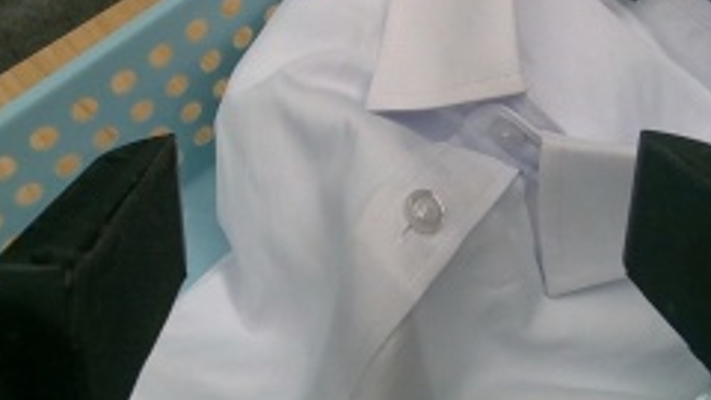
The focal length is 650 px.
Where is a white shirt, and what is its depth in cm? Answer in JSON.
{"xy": [419, 339], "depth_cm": 15.0}
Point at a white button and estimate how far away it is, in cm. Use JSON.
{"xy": [422, 208], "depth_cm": 16.1}
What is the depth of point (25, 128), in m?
0.194
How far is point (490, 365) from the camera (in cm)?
18.0
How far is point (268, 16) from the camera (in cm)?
23.9
